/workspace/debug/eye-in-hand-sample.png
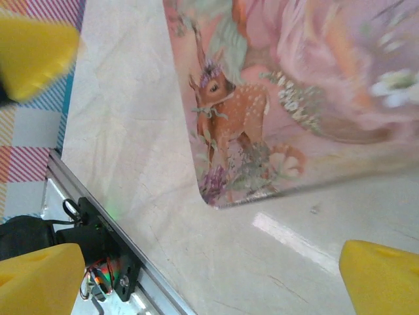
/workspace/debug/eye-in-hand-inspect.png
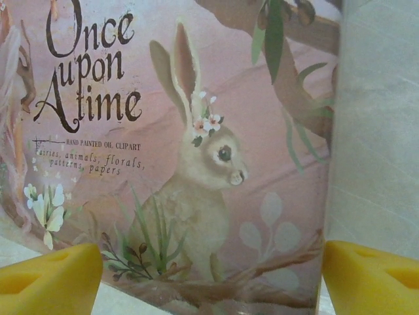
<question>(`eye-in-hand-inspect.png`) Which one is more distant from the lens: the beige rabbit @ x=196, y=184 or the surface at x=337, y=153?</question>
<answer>The surface at x=337, y=153</answer>
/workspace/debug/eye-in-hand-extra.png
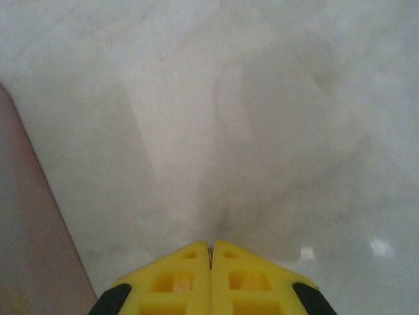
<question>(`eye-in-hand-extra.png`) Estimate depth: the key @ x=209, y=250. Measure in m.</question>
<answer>~0.085 metres</answer>
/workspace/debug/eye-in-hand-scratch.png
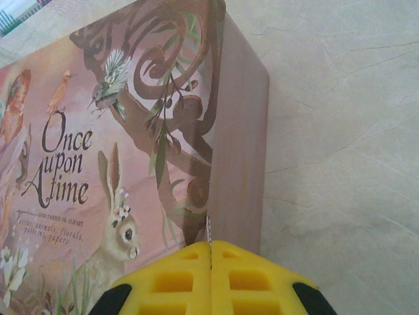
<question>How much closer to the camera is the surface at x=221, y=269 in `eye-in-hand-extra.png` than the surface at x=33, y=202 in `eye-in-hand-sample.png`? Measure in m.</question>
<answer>0.553 metres</answer>
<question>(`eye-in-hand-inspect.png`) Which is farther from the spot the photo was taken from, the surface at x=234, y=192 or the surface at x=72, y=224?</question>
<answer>The surface at x=72, y=224</answer>
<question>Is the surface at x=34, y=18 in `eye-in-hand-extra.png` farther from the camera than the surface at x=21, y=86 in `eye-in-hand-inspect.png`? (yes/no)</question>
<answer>No</answer>
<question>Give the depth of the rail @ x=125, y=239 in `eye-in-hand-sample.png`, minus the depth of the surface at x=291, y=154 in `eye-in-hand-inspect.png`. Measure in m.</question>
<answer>0.307 metres</answer>
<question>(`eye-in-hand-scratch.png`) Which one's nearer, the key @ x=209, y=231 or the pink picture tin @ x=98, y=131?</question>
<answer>The key</answer>
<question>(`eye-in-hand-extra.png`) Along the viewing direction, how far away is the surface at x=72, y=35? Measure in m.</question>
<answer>~0.090 metres</answer>
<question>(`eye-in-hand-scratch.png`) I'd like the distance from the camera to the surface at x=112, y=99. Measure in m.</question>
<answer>~0.128 metres</answer>
